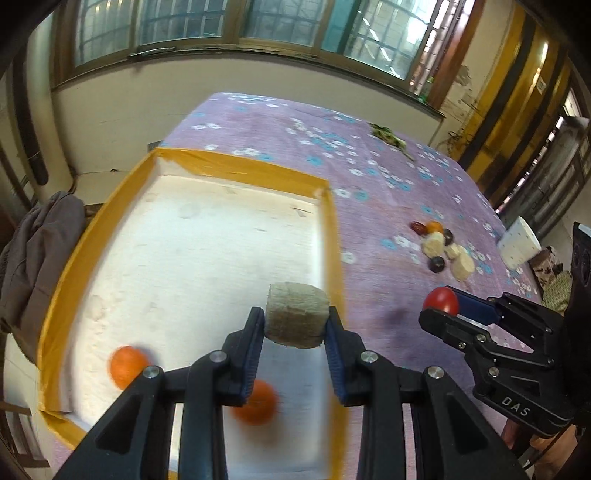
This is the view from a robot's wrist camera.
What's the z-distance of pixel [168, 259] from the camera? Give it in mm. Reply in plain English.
Looking through the camera, pixel [168, 259] is about 194mm away.
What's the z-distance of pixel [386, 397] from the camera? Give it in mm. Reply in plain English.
Looking through the camera, pixel [386, 397] is about 56mm away.
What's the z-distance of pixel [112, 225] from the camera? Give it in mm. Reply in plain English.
Looking through the camera, pixel [112, 225] is about 176mm away.
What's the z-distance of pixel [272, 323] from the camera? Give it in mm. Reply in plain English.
Looking through the camera, pixel [272, 323] is about 105mm away.
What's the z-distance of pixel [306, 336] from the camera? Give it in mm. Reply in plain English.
Looking through the camera, pixel [306, 336] is about 109mm away.
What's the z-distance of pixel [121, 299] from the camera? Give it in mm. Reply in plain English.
Looking through the camera, pixel [121, 299] is about 157mm away.
